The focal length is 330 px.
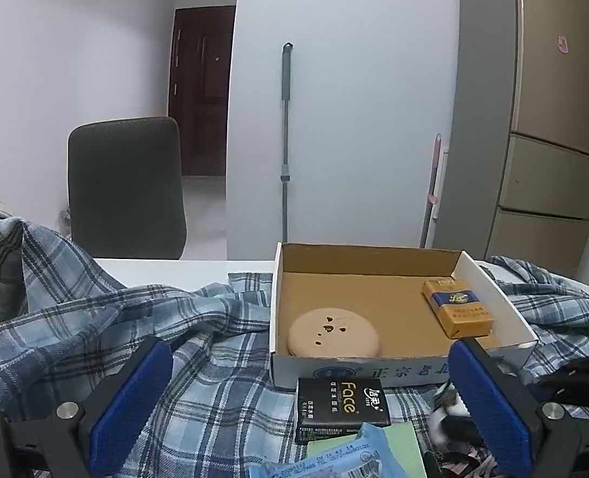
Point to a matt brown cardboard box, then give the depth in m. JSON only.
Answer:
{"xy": [366, 305], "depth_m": 0.353}

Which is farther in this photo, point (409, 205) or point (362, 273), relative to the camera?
point (409, 205)

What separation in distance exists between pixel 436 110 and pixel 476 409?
145.2cm

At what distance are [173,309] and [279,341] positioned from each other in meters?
0.10

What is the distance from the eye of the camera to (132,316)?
0.24m

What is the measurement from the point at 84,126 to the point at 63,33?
1567 millimetres

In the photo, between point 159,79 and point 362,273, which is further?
point 159,79

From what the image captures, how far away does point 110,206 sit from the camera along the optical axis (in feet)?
2.93

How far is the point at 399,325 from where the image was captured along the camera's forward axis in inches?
12.71

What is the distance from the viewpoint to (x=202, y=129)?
12.261 feet

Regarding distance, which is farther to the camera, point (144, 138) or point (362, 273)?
point (144, 138)

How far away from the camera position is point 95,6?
170.7 cm

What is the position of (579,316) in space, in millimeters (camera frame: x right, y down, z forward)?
(341, 92, 282)

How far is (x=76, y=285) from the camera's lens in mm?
222

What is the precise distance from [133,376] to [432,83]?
1.49 metres

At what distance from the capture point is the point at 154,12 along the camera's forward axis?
2739 millimetres

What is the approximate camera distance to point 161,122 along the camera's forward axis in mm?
878

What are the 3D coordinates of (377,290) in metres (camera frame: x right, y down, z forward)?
(0.098, 0.061, 0.381)
